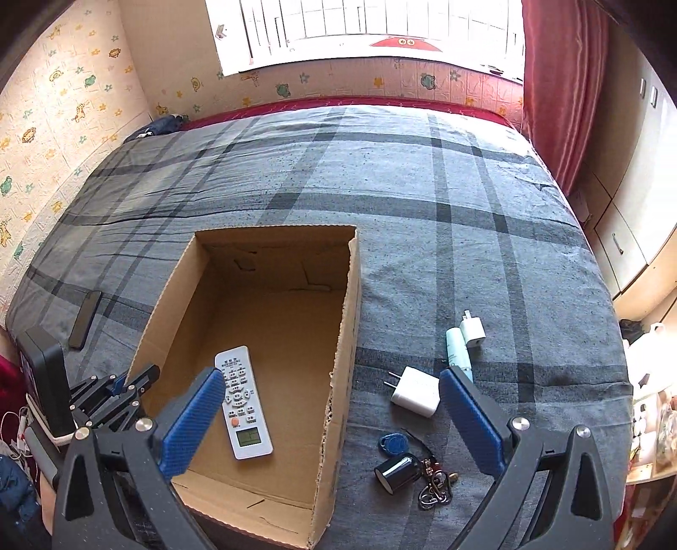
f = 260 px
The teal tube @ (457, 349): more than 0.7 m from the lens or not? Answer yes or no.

no

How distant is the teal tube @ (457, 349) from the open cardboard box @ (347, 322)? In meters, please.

~0.149 m

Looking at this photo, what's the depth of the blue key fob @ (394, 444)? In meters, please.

~0.239 m

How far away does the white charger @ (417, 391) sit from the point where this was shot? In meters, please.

~0.252 m

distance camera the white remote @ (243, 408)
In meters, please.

~0.261 m

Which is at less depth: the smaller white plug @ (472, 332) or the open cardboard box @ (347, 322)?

the open cardboard box

